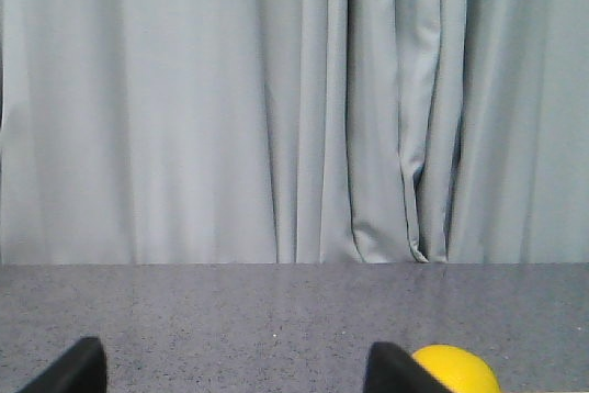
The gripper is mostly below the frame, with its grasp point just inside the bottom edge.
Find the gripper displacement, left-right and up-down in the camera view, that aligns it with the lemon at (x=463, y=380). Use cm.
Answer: 14 centimetres to the right and 14 centimetres down
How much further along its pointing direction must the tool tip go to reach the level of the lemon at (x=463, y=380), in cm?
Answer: 18 centimetres
